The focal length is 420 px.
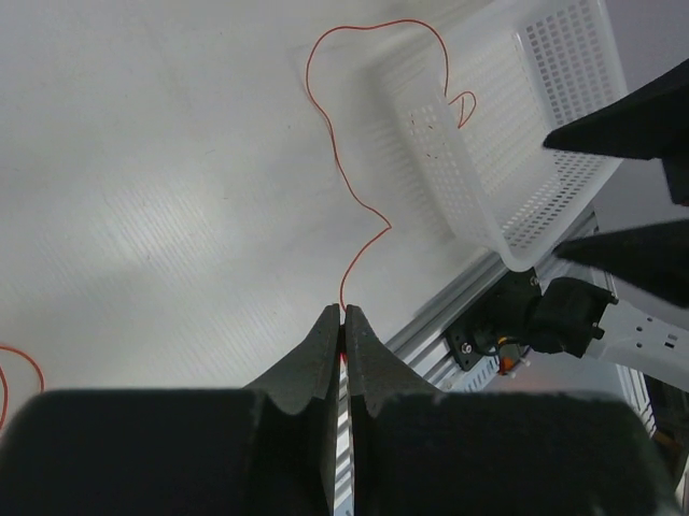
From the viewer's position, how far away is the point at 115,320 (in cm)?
34.1

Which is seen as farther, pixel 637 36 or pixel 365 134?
pixel 637 36

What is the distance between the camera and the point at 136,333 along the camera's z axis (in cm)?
35.0

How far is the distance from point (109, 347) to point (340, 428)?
325 millimetres

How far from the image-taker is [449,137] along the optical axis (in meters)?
0.416

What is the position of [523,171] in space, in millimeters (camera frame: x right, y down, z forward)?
(262, -138, 623)

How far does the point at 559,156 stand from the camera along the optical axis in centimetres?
64.3

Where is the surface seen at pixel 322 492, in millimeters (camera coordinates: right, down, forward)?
(-4, 37, 68)

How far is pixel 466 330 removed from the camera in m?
0.563

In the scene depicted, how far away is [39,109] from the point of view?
0.309 metres

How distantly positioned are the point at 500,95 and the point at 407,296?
1.042 ft

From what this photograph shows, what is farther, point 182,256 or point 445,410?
point 182,256

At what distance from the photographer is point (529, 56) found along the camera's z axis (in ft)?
1.995

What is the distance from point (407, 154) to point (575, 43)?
0.303 meters

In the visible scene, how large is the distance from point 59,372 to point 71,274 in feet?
0.249

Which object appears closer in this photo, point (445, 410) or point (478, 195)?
point (445, 410)

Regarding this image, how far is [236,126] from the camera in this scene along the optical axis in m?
0.390

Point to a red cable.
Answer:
(365, 205)
